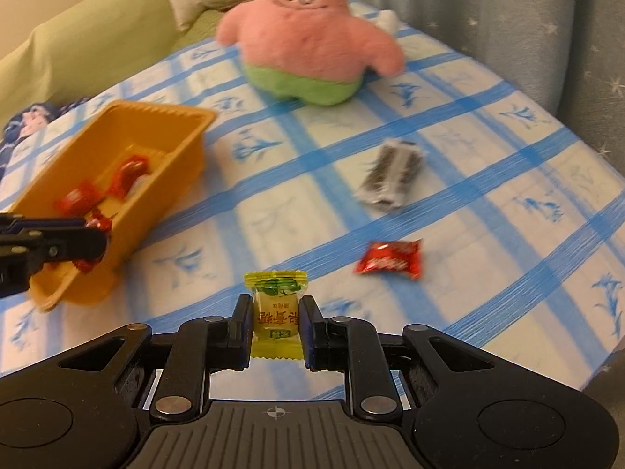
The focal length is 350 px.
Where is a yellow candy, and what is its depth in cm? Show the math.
Pixel: (274, 312)
Endpoints: (276, 270), (276, 359)
Span in the image = 359 - 270 = 89 px
Real span ≈ 3.8 cm
Depth = focal length · real span / span in the image = 350 · 3.8 / 89 = 14.9 cm
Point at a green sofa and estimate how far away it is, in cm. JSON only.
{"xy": [42, 50], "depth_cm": 108.9}
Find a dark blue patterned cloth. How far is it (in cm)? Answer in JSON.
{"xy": [27, 125], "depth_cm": 106.0}
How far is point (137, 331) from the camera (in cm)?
8.8
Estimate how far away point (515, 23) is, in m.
0.326
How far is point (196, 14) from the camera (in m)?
1.097
